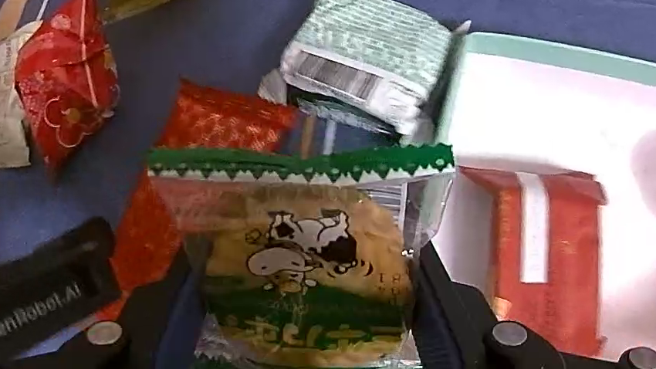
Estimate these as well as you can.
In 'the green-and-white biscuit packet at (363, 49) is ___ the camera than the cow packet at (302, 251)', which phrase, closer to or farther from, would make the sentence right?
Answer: farther from
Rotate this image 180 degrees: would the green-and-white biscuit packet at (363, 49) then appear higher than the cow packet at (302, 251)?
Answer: no
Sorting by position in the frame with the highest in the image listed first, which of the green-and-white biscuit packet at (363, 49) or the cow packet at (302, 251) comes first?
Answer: the green-and-white biscuit packet
